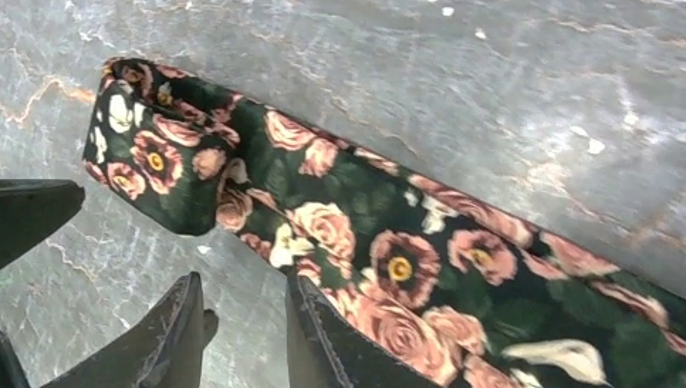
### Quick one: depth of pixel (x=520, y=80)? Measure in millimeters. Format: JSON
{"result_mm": 186}

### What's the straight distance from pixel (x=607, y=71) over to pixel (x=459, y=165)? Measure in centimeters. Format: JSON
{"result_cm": 4.6}

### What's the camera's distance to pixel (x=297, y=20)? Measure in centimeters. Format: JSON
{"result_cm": 23.1}

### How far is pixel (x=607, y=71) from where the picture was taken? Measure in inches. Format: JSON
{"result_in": 6.8}

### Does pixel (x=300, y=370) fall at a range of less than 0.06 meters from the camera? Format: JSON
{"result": false}

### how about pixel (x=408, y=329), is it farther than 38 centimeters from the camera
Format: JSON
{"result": false}

